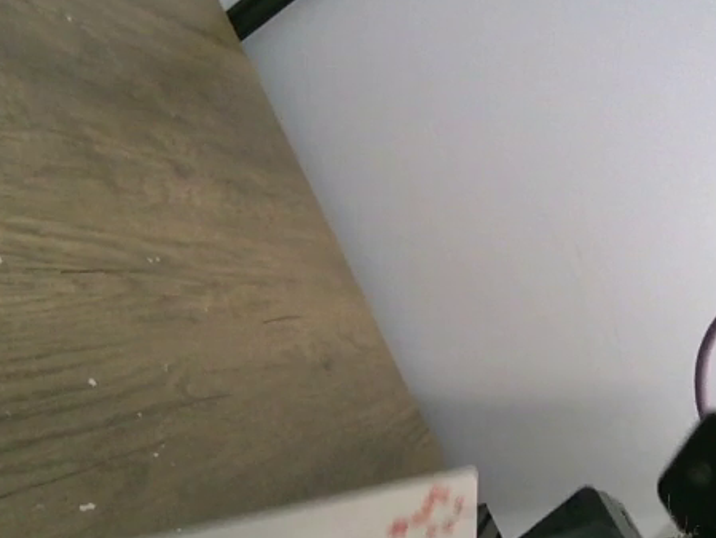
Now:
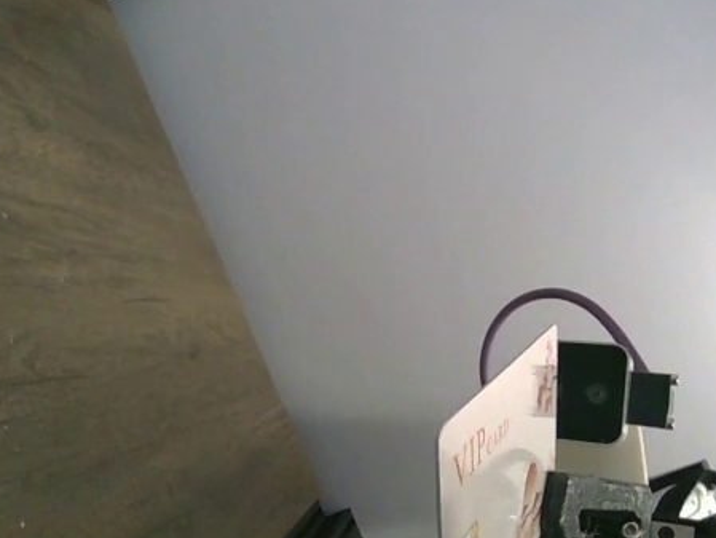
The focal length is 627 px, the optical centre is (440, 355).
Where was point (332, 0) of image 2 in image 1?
[441, 7]
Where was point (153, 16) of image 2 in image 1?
[281, 50]
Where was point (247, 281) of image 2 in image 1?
[378, 289]
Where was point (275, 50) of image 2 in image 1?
[390, 64]
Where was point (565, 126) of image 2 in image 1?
[689, 101]
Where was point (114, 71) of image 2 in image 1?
[248, 109]
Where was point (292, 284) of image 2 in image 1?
[419, 289]
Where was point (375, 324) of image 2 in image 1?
[500, 323]
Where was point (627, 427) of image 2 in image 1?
moved
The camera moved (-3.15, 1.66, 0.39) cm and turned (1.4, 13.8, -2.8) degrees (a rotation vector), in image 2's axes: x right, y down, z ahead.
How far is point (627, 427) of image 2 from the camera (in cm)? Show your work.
Same point in image 1: it moved, so can't triangulate
Estimated depth ≈ 26.0 cm
